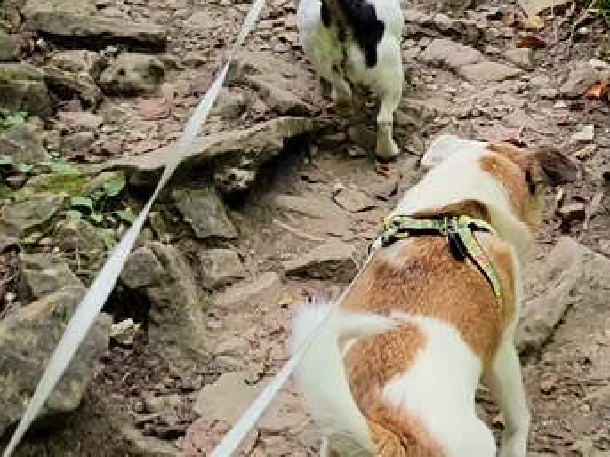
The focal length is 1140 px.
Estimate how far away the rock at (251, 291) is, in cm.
410.9
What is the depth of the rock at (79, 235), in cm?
389.3
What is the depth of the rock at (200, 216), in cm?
432.8
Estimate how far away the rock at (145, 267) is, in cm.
375.6
